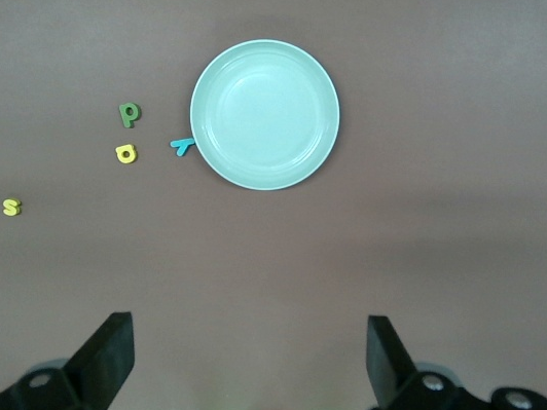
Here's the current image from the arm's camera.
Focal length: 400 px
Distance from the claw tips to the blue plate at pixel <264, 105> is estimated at 41.4 cm.
